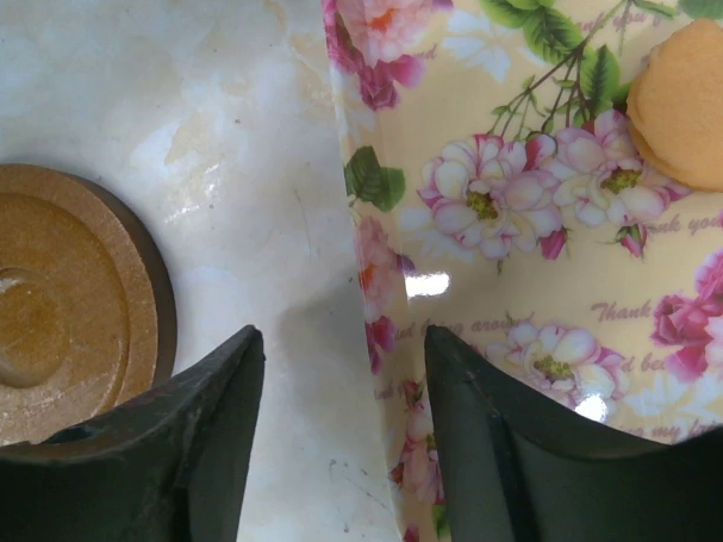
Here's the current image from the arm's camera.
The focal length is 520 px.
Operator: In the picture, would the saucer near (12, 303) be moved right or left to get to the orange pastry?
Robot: right
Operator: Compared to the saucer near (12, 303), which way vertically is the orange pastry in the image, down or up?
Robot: up
